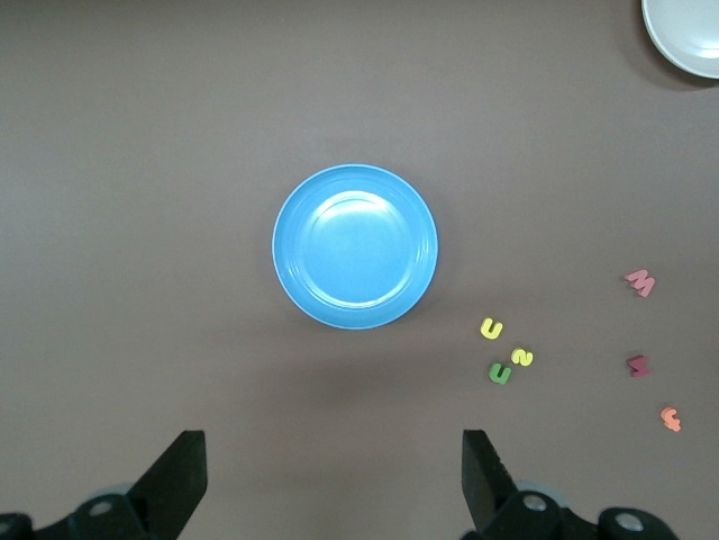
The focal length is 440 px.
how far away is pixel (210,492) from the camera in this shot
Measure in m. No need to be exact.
0.59 m
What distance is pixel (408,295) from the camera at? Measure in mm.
534 mm
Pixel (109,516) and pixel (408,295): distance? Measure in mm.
449 mm
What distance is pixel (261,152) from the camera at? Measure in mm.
532 mm
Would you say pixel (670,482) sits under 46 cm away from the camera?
No
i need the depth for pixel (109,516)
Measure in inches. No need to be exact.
4 in
